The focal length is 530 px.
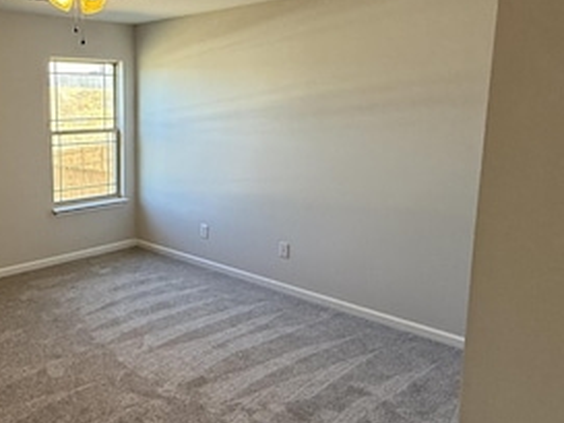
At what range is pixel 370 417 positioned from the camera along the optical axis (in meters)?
2.92

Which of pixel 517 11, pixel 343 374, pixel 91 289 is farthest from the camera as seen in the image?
pixel 91 289

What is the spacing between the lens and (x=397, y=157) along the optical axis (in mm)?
3875

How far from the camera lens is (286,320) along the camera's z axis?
3.98m

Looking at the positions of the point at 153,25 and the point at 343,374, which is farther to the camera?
the point at 153,25

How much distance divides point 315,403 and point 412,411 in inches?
18.4

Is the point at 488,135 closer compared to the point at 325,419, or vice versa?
the point at 488,135

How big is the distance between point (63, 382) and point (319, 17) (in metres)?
2.99

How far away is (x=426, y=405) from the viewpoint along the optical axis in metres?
3.10

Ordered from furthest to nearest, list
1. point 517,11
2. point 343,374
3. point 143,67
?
1. point 143,67
2. point 343,374
3. point 517,11

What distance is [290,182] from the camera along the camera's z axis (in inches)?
172

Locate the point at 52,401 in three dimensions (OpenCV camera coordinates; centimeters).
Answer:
(-120, 100, 262)

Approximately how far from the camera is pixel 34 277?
430 cm

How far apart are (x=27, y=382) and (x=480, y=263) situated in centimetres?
259

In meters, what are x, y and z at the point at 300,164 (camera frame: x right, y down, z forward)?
(0.09, -0.37, 4.28)

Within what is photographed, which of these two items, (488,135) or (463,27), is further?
(463,27)

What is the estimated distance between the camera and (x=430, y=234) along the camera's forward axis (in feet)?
12.7

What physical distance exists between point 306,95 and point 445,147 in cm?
102

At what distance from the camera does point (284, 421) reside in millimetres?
2767

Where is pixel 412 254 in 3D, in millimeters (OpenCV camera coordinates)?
(785, 274, 3941)

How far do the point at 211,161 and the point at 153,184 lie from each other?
822 millimetres

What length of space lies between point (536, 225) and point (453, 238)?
2922mm

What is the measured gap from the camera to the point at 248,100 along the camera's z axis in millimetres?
4427
